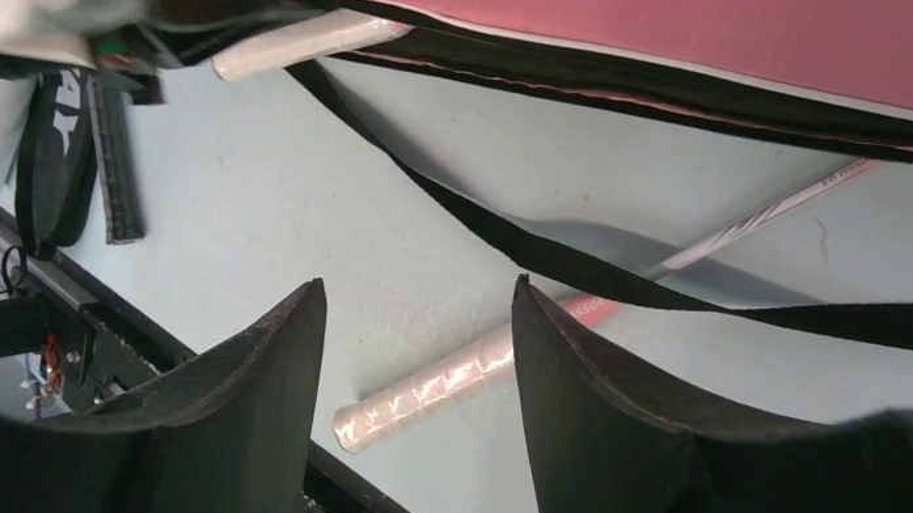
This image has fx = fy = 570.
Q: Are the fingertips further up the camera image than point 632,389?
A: Yes.
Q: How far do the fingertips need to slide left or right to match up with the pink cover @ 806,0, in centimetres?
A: Around 15 centimetres to the right.
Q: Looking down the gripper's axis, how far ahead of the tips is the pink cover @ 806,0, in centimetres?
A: 13 centimetres more.
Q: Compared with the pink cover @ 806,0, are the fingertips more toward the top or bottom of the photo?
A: The fingertips are nearer the bottom of the photo than the pink cover @ 806,0.
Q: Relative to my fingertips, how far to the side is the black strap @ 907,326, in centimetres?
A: Should be 19 centimetres to the right.
